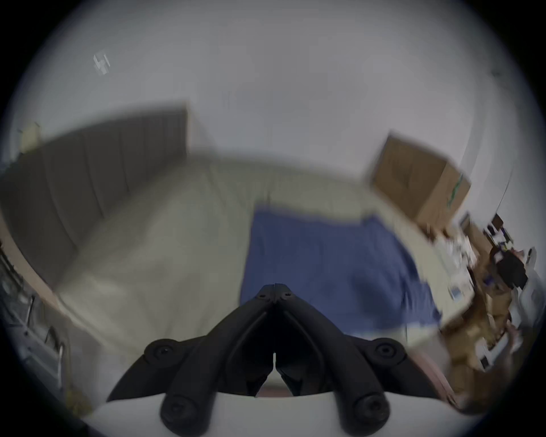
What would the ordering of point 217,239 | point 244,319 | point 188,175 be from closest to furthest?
point 244,319 → point 217,239 → point 188,175

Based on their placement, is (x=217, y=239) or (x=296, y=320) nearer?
(x=296, y=320)

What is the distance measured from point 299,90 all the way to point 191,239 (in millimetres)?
1059

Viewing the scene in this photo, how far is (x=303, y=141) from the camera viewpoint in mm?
1048

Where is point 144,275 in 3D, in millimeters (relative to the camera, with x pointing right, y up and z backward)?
(-285, -126, -271)

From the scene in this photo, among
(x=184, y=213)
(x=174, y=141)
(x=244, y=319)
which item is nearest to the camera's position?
(x=244, y=319)

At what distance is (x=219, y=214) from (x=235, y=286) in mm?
249

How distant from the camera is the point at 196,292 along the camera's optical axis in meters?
0.284

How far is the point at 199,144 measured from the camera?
1020mm

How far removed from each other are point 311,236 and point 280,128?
83.9cm

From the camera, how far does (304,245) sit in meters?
0.449

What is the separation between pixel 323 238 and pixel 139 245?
0.529m

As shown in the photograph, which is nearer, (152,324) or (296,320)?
(296,320)

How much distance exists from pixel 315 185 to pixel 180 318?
797mm

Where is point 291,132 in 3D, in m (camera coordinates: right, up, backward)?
(0.126, 0.597, -1.006)

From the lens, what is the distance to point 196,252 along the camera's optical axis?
0.360 metres

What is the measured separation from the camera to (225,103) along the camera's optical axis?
2.808 ft

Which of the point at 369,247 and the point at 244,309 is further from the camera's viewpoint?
the point at 369,247

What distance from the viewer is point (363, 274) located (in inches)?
15.32

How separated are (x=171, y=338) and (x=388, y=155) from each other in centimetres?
153.9

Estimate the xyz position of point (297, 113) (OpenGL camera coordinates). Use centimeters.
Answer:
(16.2, 70.5, -92.0)

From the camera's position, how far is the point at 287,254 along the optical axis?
41.2cm

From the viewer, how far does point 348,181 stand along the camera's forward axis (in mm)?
1024
